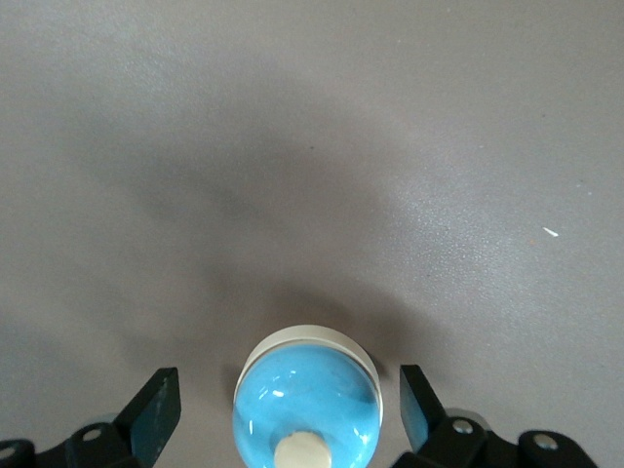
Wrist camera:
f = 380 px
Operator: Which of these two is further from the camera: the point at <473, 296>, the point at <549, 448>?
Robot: the point at <473, 296>
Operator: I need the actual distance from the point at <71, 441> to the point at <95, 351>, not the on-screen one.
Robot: 0.082 m
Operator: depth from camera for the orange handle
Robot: no orange handle visible
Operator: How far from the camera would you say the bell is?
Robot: 0.132 m
